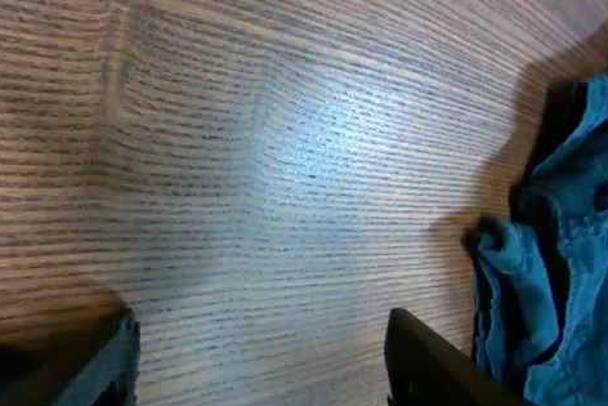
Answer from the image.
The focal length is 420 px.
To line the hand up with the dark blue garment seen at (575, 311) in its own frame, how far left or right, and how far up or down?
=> 146 mm to the right, 68 mm down.
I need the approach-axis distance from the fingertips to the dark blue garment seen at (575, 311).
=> About 78 mm.
